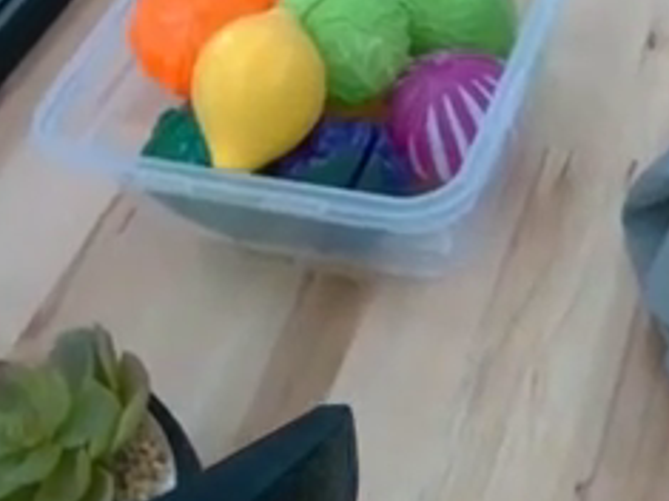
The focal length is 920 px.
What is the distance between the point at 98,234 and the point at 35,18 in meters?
0.150

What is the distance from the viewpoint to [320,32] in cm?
34.3

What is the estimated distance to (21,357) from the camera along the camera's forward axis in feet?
1.260

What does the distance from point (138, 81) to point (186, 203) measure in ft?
0.258

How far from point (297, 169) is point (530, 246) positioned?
92 millimetres

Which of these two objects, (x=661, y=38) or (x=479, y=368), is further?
(x=661, y=38)

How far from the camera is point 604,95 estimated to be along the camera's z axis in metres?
0.383

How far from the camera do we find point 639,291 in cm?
32.2

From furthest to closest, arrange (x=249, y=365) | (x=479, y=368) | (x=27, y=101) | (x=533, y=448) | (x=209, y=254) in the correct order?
(x=27, y=101), (x=209, y=254), (x=249, y=365), (x=479, y=368), (x=533, y=448)

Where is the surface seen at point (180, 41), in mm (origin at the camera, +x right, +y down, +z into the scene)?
(-53, -76, 355)

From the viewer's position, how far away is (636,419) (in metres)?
0.294

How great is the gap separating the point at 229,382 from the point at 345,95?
11.3 centimetres

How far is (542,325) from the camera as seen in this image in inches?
12.85

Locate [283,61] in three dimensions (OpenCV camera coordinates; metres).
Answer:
(-0.015, -0.063, 0.321)

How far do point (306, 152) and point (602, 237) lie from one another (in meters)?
0.114

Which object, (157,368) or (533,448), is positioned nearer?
(533,448)

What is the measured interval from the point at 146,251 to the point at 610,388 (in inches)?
7.81

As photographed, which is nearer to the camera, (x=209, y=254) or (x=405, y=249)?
(x=405, y=249)

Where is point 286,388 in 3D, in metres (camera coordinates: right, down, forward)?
(-0.016, 0.050, 0.342)

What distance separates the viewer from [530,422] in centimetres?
30.5

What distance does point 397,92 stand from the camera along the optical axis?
35.6cm

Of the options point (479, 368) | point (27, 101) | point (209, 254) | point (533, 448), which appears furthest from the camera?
point (27, 101)

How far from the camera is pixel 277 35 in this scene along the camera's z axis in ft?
1.061
